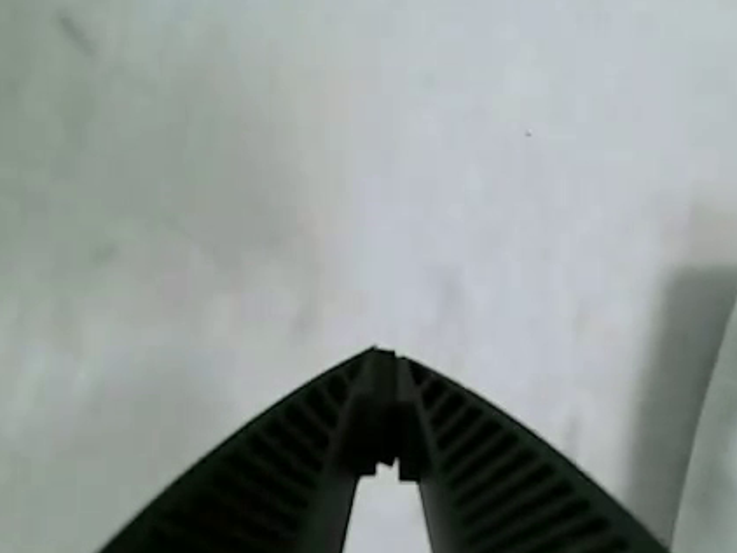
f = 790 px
1. From the camera's point of view, is point (27,344) more than 300mm away?
No.
2. How far does point (86,124) sit from point (280,518)?
96mm.
3. How long would a straight line from point (502,124) to point (516,44) be?
17mm.
4. What's the as-the-crow-flies distance from point (580,27) to point (379,211)?
58mm.
5. Report the depth value at point (502,124).
162mm.
6. what depth is point (379,211) at
161mm.
7. Compare the depth of point (280,518) and point (516,44). Which is farther?
Point (516,44).
8. What's the distance from my viewpoint to point (580,27)?
162mm.
